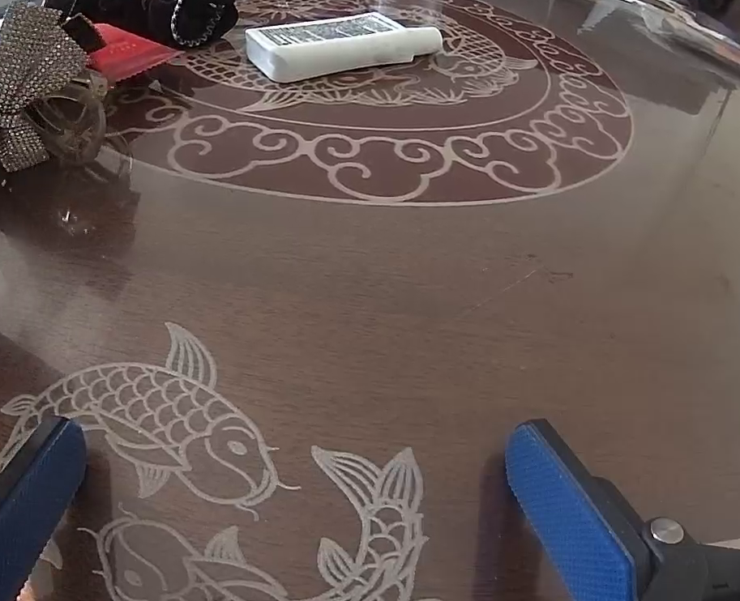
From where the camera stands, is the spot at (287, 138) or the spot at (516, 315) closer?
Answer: The spot at (516, 315).
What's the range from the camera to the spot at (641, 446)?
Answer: 126 mm.
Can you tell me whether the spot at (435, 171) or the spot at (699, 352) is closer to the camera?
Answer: The spot at (699, 352).
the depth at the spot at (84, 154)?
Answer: 172 mm.
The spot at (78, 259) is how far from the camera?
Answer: 145 mm.
